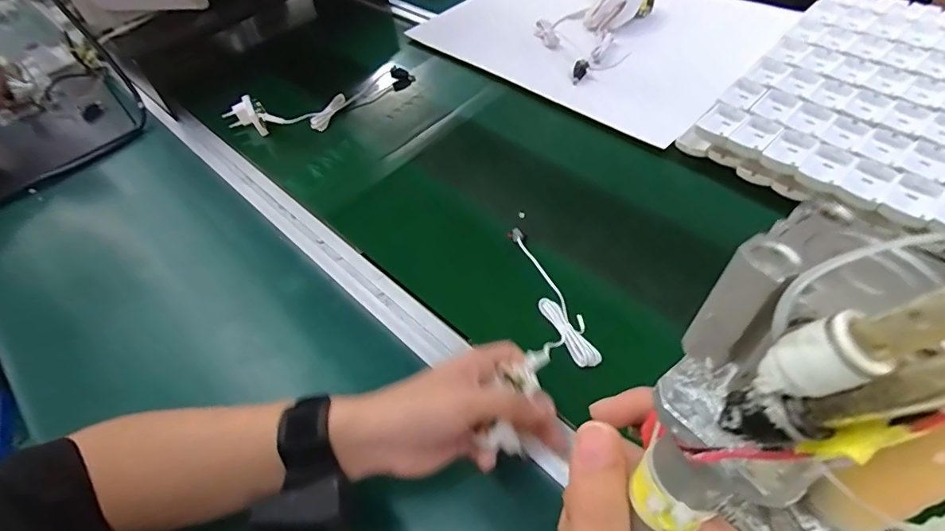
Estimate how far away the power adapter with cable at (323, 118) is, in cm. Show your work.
Edge pixels: (221, 117), (415, 79)
True size ≈ 29.7 cm
Size in the image = √((415 - 221)² + (117 - 79)²) = 198 px
Focal length ≈ 480 px
Distance from the camera = focal length · true size / size in the image = 480 · 29.7 / 198 = 72.0 cm
